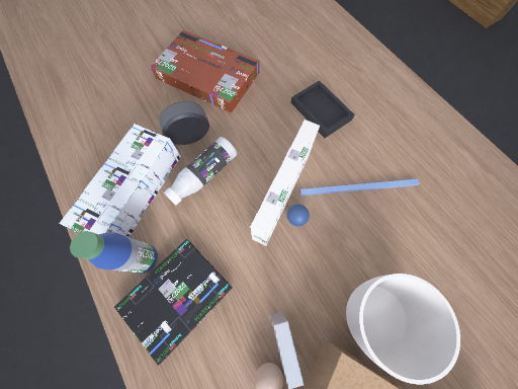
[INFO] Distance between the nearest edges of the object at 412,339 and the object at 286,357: 8.3 cm
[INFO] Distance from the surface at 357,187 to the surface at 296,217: 13.6 cm
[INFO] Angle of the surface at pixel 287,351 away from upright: 90 degrees
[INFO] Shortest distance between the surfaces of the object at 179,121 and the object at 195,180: 2.9 cm
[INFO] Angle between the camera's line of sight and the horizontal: 70 degrees
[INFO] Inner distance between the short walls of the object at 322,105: 9.3 cm
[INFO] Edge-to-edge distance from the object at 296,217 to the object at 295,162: 0.8 cm
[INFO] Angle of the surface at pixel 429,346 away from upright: 6 degrees
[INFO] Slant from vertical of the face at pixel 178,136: 0 degrees
